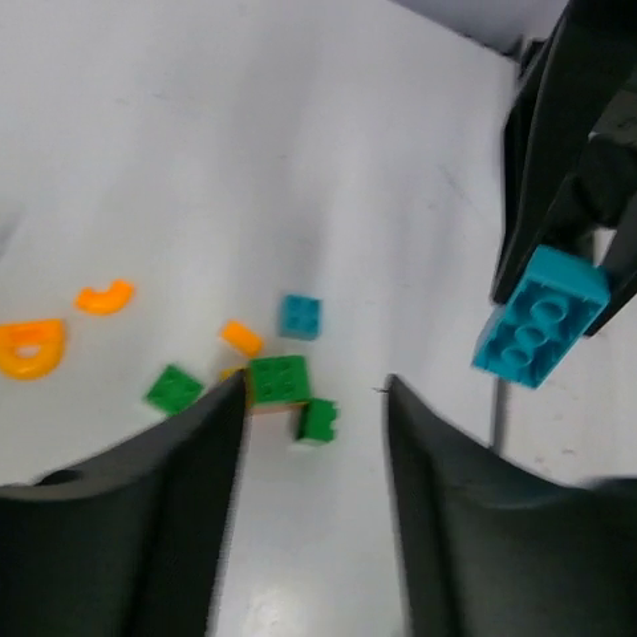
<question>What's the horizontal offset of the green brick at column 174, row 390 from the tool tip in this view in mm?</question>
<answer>110 millimetres to the left.</answer>
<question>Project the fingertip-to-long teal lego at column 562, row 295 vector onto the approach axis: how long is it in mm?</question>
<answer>About 53 millimetres.</answer>
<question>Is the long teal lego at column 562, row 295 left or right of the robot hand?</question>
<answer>Right.</answer>
